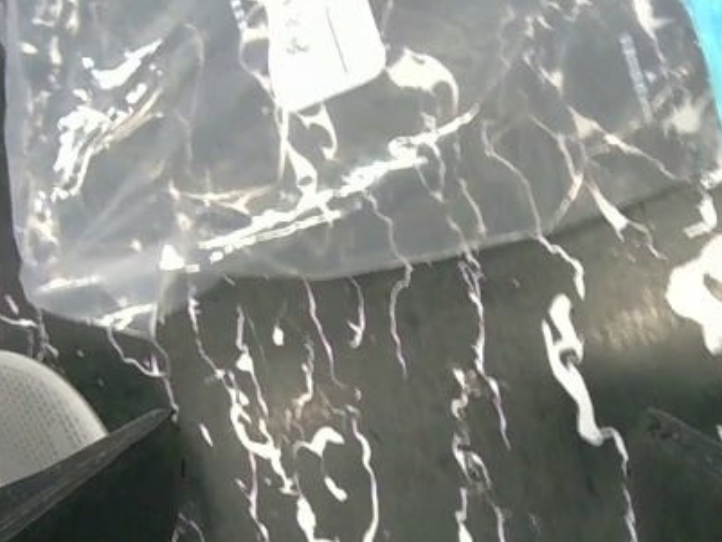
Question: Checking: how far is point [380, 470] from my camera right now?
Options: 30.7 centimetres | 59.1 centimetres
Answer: 30.7 centimetres

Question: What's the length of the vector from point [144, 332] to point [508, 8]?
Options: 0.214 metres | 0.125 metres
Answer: 0.214 metres

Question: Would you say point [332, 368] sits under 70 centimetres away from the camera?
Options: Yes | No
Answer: Yes

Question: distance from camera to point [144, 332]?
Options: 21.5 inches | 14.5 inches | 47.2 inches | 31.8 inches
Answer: 14.5 inches

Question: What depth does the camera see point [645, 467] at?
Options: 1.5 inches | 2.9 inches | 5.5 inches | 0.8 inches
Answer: 5.5 inches

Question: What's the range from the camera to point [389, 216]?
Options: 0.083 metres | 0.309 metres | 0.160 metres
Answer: 0.309 metres

